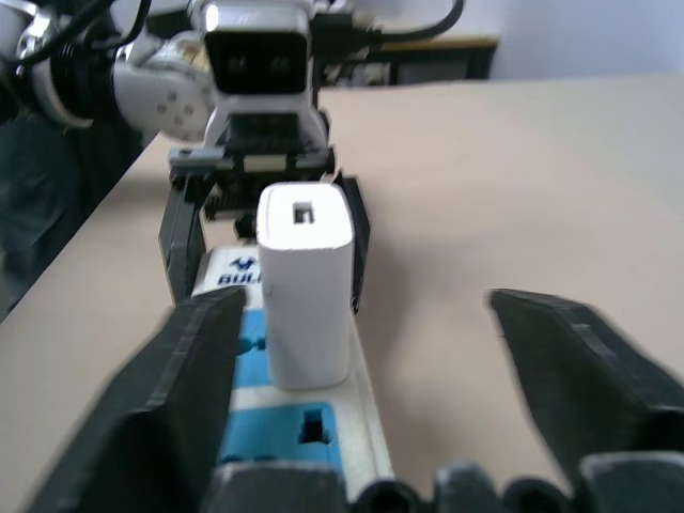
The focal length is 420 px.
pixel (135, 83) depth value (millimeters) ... 276
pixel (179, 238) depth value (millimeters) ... 167
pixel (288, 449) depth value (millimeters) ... 111
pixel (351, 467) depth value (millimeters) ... 106
